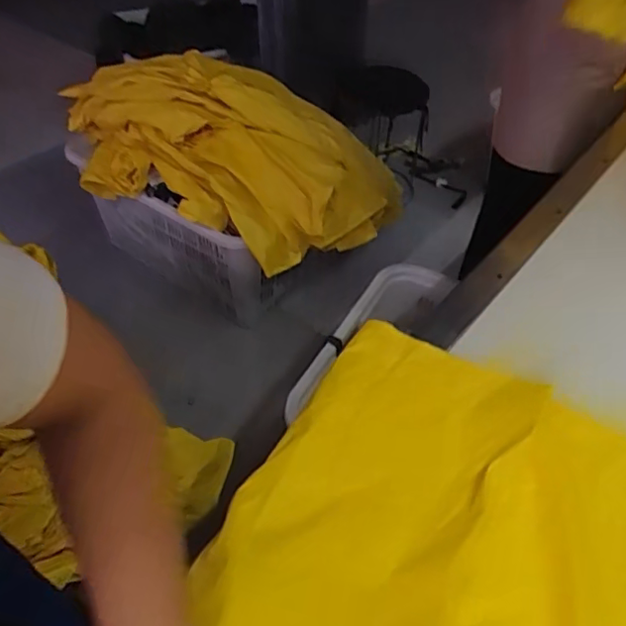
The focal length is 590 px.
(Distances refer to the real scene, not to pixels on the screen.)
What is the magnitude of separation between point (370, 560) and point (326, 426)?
14.8 cm

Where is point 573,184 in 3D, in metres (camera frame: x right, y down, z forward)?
(0.448, -0.220, 1.014)

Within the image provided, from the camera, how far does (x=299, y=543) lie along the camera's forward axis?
52.9cm

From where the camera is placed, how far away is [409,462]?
0.606m

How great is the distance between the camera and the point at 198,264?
69.67 inches

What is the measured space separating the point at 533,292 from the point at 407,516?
559 mm

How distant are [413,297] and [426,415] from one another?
88.3 cm

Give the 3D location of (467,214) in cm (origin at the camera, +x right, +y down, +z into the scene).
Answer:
(64.0, -41.0, 245.9)

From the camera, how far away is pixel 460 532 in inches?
21.88

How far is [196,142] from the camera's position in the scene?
1.616 m

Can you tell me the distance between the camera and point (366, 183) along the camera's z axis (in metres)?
1.612

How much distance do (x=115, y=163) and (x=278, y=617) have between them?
1.413 m

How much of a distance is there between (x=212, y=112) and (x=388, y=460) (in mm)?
1257

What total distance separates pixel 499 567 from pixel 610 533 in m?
0.113

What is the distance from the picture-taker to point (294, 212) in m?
1.570

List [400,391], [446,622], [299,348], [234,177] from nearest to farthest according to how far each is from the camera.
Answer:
1. [446,622]
2. [400,391]
3. [234,177]
4. [299,348]

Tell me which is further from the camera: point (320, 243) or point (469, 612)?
point (320, 243)

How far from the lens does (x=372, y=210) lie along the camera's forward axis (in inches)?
63.51

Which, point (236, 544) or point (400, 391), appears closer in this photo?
point (236, 544)

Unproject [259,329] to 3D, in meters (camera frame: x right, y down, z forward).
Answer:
(-0.165, 0.050, 1.810)

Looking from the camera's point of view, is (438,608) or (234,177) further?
(234,177)

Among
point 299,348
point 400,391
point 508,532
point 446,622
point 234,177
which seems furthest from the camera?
point 299,348

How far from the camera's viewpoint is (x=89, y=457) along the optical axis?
0.372 m
